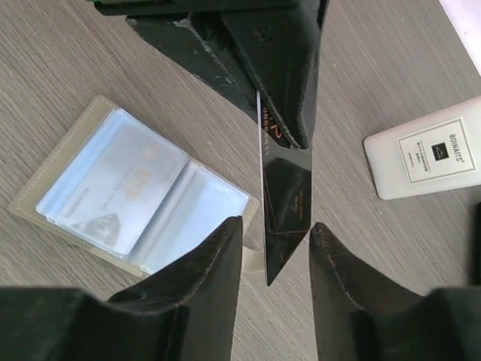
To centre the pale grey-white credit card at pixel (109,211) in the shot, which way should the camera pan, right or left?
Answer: Left
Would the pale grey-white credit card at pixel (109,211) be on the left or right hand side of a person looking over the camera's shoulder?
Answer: Left
